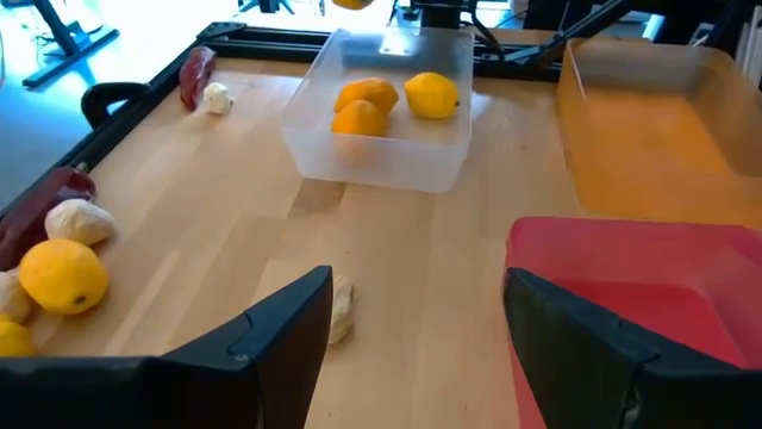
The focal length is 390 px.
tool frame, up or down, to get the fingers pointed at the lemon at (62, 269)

down

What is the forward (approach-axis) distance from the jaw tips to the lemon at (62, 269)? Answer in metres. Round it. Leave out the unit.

0.16

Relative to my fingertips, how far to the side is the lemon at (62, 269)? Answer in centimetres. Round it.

25 left

